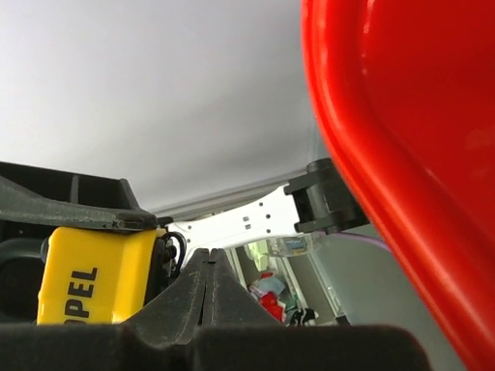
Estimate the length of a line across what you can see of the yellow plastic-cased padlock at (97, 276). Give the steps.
True size ≈ 3.2 cm
Opposite edges: (44, 275), (147, 278)
Size in the image = sqrt((147 - 44)^2 + (278 - 275)^2) = 103 px
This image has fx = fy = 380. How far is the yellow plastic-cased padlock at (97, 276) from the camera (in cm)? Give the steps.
Depth = focal length * true size / size in the image = 380 * 3.2 / 103 = 11.8 cm
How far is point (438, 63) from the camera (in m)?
0.065
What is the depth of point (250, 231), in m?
0.474
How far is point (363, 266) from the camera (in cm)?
68.9
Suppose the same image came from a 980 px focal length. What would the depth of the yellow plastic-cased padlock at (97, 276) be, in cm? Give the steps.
Depth = focal length * true size / size in the image = 980 * 3.2 / 103 = 30.4 cm
